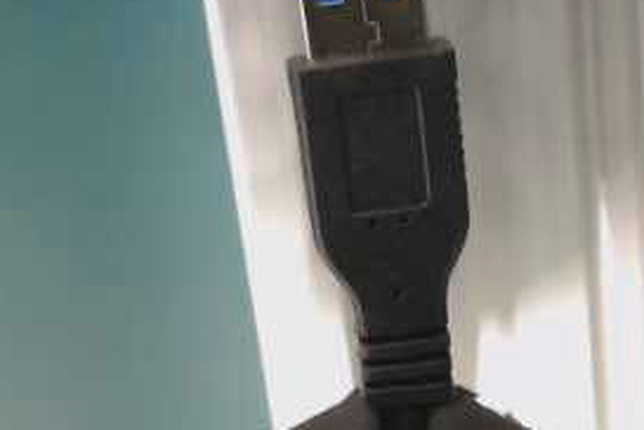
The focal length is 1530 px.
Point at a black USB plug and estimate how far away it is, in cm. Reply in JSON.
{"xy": [376, 83], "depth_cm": 14.4}
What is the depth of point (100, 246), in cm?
20.8
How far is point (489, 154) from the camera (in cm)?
20.1
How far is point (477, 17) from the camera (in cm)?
19.3
